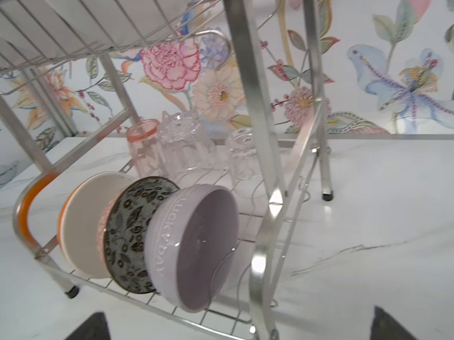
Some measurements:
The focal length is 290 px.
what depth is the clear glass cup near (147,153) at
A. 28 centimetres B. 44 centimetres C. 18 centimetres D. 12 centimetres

B.

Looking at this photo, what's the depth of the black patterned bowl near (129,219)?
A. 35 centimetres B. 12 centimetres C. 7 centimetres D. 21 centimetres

A.

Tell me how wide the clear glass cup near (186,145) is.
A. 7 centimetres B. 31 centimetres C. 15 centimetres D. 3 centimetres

A.

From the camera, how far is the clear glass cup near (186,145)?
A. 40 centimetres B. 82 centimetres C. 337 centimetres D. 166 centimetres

A.

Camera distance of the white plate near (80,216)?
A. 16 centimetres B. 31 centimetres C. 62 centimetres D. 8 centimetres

B.

